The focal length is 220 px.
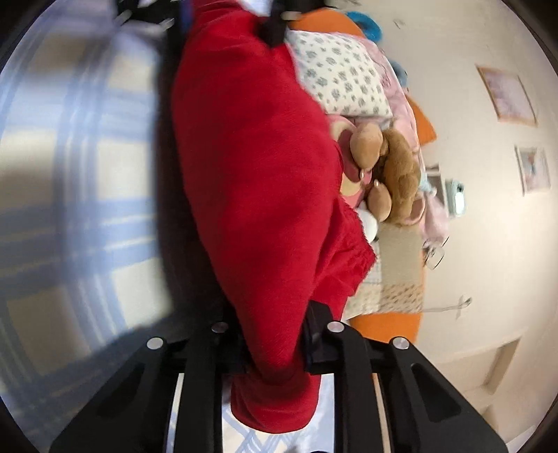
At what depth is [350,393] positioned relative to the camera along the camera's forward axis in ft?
0.146

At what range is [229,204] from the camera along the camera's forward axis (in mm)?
73

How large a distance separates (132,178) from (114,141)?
0.063 ft

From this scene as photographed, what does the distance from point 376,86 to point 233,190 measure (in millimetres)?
874

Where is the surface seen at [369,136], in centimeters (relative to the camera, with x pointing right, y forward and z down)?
(26.6, 55.4, -28.5)

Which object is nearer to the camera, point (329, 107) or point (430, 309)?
point (329, 107)

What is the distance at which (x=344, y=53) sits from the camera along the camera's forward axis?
0.556 m

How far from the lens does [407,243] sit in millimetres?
672

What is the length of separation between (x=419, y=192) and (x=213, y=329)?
871mm

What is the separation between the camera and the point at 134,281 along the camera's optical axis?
74 millimetres

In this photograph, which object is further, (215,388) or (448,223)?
(448,223)

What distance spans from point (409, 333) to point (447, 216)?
60.7 cm

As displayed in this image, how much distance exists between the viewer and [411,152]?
56.8 centimetres

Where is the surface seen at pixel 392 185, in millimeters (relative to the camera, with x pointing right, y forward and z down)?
(363, 621, -152)

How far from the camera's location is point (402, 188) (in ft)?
1.986

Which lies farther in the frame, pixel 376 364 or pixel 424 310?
pixel 424 310

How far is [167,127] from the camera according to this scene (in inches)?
3.70

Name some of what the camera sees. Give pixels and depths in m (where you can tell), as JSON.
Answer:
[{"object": "red garment", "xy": [258, 174]}, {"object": "floral pillow", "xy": [342, 80], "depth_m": 0.580}]
